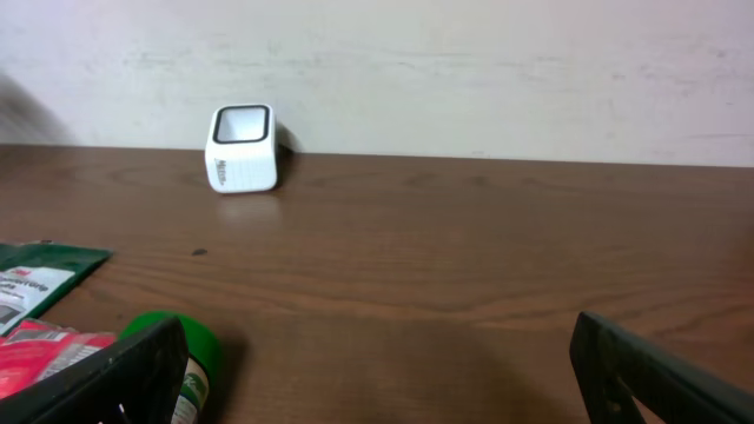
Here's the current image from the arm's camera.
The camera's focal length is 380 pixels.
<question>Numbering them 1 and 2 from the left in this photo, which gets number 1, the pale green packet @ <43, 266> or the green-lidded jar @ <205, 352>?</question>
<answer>the pale green packet</answer>
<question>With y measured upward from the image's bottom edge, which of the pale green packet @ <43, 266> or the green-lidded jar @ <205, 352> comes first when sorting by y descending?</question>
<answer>the pale green packet</answer>
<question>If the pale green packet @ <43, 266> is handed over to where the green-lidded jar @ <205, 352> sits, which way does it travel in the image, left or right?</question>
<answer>right</answer>
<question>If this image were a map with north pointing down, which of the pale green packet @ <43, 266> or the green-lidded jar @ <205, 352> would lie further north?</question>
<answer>the green-lidded jar</answer>
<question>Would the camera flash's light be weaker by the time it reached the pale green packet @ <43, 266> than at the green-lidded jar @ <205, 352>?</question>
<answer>yes</answer>
